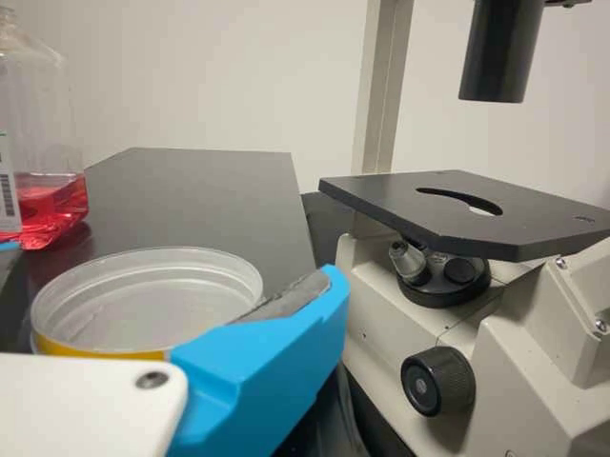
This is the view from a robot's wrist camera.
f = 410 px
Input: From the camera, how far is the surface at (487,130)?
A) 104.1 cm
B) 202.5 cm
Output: A)
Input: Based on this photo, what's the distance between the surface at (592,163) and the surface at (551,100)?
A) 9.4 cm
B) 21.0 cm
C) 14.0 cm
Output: B)
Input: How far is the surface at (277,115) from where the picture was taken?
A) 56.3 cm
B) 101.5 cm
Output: B)
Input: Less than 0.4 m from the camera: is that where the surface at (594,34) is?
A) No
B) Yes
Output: A)
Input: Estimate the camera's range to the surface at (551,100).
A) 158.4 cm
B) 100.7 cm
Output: B)
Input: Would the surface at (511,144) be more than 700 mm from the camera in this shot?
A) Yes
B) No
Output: A)
